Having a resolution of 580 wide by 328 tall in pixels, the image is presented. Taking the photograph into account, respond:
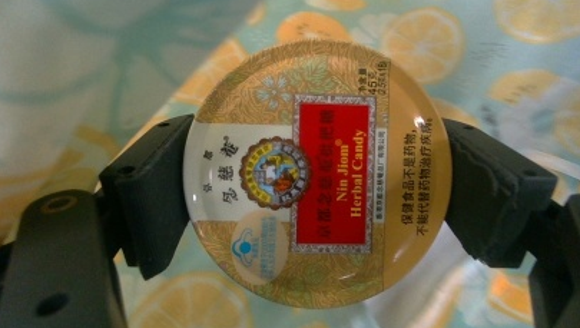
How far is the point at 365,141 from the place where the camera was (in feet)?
0.241

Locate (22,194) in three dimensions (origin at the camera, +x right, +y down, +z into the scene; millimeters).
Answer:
(-123, 14, 142)

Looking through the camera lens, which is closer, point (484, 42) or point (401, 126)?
point (401, 126)

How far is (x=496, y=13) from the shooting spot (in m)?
0.195

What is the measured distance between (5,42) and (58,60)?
1.01 inches

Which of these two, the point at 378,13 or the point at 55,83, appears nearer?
the point at 55,83

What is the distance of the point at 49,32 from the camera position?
16.4 centimetres

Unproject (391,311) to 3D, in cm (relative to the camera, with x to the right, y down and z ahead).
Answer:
(4.7, 6.9, 14.4)

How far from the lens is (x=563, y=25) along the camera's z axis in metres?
0.178

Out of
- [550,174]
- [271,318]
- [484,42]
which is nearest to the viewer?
[550,174]

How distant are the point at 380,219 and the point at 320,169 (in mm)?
19

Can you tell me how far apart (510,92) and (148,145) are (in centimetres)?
20.1

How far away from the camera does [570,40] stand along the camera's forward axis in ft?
0.578

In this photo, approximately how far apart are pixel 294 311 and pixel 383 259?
3.19 inches

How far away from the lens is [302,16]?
197mm

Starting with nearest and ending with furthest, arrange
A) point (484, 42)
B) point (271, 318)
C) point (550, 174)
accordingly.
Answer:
point (550, 174) → point (271, 318) → point (484, 42)

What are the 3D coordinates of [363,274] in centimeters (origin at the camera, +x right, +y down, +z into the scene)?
(1.8, 2.7, 7.5)

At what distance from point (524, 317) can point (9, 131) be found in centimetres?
26.4

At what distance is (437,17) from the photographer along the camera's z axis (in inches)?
8.08

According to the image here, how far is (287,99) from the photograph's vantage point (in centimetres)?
7.2

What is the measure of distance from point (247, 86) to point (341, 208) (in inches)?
1.42

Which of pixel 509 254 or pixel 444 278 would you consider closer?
pixel 509 254

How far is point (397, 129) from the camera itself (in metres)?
0.074
